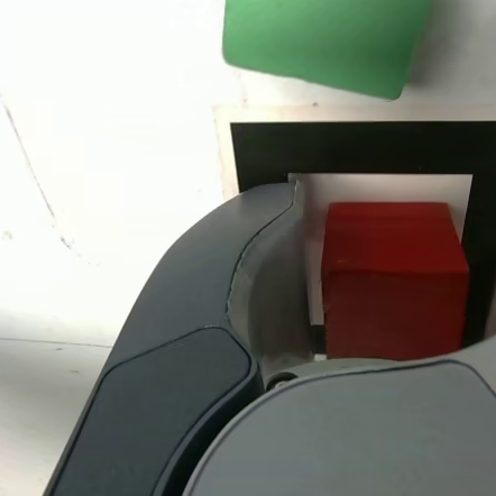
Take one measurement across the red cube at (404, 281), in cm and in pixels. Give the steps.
Physical size: about 4.0 cm
Edge pixels: (322, 281), (468, 281)
Apparent size = 468 - 322 = 146 px
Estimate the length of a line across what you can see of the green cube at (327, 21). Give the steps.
Physical size: about 4.0 cm
Edge pixels: (225, 14), (422, 29)
Apparent size = sqrt((422 - 225)^2 + (29 - 14)^2) = 198 px
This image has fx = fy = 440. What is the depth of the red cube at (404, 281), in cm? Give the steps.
Distance from the camera = focal length * physical size / apparent size = 440 * 4.0 / 146 = 12.1 cm
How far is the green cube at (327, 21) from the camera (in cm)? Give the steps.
Distance from the camera = focal length * physical size / apparent size = 440 * 4.0 / 198 = 8.9 cm
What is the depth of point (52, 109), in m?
0.15
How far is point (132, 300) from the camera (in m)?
0.19
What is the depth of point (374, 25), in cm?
8.7
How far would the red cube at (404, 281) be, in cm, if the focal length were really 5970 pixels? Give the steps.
Distance from the camera = focal length * physical size / apparent size = 5970 * 4.0 / 146 = 163.6 cm
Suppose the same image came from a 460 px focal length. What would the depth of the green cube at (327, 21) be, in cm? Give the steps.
Distance from the camera = focal length * physical size / apparent size = 460 * 4.0 / 198 = 9.3 cm
